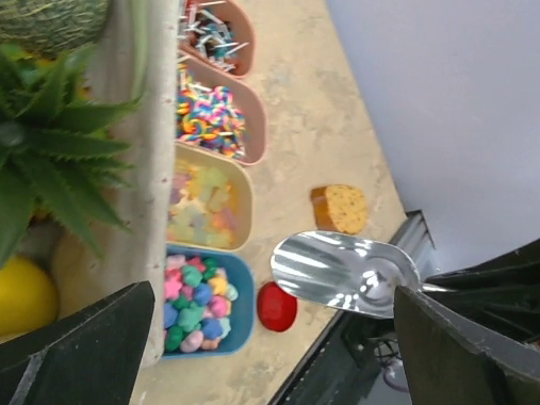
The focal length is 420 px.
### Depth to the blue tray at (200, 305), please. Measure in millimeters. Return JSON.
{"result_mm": 417}

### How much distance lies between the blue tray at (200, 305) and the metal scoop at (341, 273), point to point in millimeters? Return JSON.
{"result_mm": 173}

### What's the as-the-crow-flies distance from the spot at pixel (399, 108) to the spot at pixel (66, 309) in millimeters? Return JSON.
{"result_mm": 701}

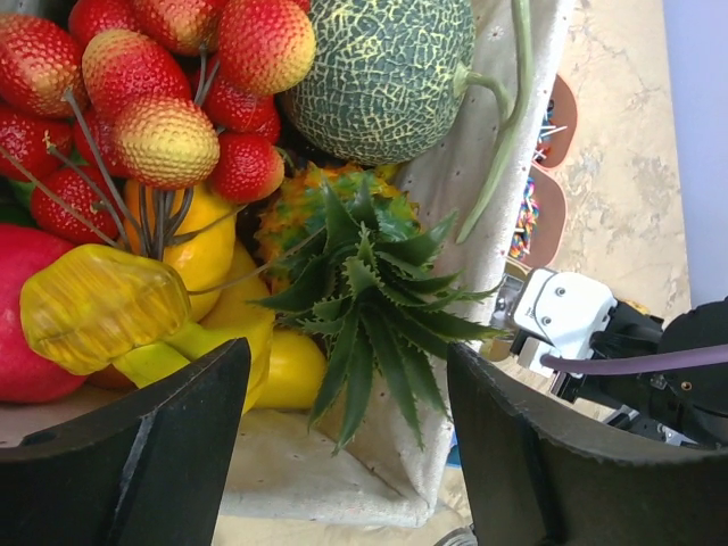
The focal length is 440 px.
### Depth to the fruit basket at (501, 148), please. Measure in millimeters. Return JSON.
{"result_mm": 211}

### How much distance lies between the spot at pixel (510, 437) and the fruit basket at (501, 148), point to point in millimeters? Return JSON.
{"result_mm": 160}

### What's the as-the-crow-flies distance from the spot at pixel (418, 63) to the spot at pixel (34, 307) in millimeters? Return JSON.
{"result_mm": 190}

